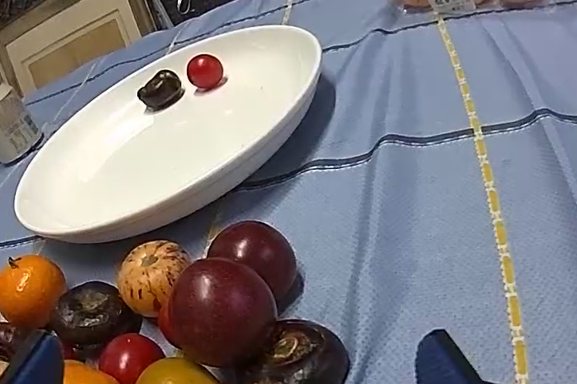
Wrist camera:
The white plate seen at (124, 169) sits, compared with the dark purple fruit seen at (296, 378), to the left in the photo.
With the small red tomato seen at (203, 68) as reference, camera depth of the dark purple fruit seen at (296, 378): closer.
Pushing the white plate seen at (124, 169) to the dark purple fruit seen at (296, 378) moves it, in depth from the camera, closer
To place the dark purple fruit seen at (296, 378) at the small red tomato seen at (203, 68), the robot would have to move it horizontally to the left in the image.
Vertical direction in the photo, the small red tomato seen at (203, 68) to the dark purple fruit seen at (296, 378): down.
